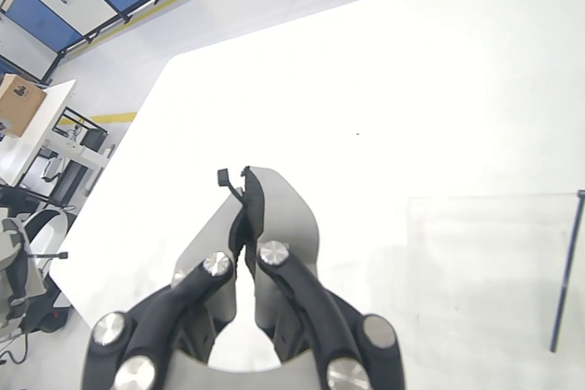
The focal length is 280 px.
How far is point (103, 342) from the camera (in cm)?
6.6
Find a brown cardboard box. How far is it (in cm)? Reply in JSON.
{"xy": [16, 99], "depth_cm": 170.2}
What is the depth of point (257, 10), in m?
1.907
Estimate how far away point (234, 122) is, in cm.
44.6
